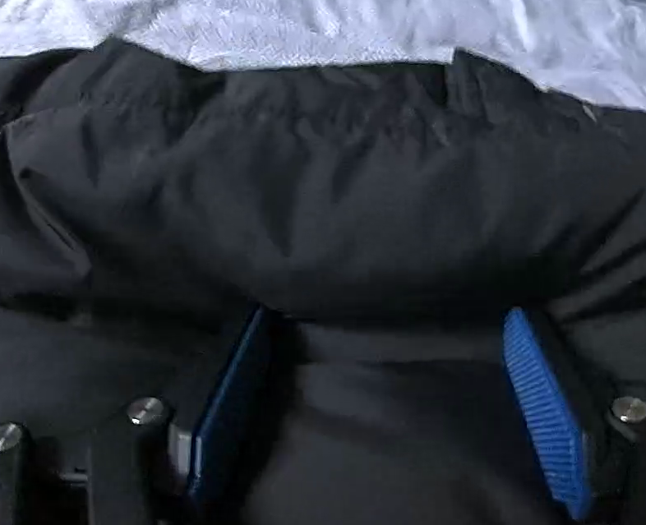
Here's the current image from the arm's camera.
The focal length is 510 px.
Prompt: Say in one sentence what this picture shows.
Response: A gripper with blue pads on its fingers is open over a piece of black, puffy fabric that looks like a jacket, with a white surface behind it.

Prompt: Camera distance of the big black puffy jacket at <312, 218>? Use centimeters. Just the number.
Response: 11.9

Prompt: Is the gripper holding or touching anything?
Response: The open gripper isn't clearly holding anything, though its fingers are right at the dark fabric and may be touching it.

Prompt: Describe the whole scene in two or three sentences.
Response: Black, wrinkled fabric that looks like a padded garment fills most of the view. Behind it, along the top, is a white, soft-looking cloth surface. Two black gripper fingers with ribbed blue pads reach in from the bottom, spread apart over the dark fabric.

